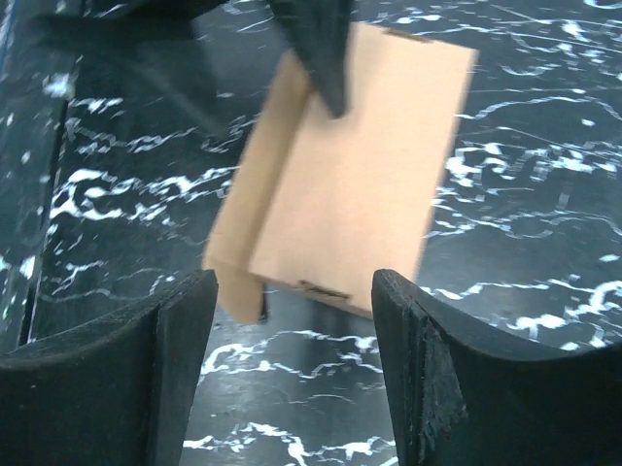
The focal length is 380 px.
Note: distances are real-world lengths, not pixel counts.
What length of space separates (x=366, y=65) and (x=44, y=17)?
17.7cm

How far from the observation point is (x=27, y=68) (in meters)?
0.335

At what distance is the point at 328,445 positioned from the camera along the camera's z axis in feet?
0.802

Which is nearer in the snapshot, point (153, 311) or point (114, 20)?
point (153, 311)

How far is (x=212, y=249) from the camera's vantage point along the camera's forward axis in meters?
0.251

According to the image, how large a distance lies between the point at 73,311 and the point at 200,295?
0.676ft

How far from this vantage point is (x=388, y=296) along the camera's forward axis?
121 millimetres

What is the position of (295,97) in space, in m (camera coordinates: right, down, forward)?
(-0.011, -0.101, 0.276)

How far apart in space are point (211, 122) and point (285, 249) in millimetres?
104

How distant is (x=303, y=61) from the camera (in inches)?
7.19

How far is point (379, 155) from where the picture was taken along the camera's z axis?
9.14 inches

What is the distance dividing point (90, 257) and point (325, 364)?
192mm

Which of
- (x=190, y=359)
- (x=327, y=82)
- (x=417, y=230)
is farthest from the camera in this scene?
(x=417, y=230)

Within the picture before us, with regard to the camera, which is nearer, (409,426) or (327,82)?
(409,426)

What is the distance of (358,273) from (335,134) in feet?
0.288

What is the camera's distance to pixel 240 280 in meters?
0.258

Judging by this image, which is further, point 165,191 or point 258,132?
point 165,191

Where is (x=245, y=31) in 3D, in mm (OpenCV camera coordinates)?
(-57, -175, 324)

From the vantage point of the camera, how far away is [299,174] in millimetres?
234

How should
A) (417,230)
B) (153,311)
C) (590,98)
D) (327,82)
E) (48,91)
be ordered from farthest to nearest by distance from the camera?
(48,91), (590,98), (417,230), (327,82), (153,311)

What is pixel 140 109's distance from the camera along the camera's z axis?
0.314 meters

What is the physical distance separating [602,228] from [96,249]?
366 mm

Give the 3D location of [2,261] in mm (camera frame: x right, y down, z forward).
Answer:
(-240, 19, 293)
